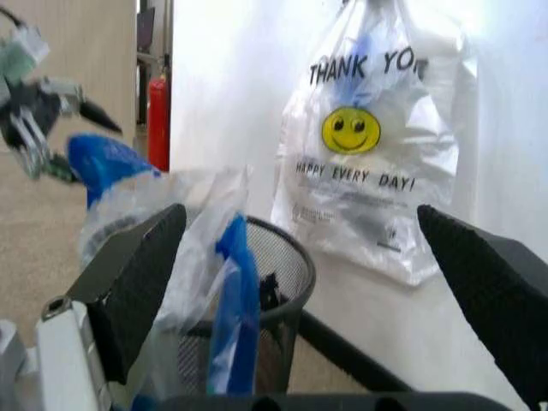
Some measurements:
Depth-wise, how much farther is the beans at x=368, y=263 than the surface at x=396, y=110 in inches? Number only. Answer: Beans not found
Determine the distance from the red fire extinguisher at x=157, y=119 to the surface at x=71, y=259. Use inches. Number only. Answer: 19.2
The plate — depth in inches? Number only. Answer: No plate visible
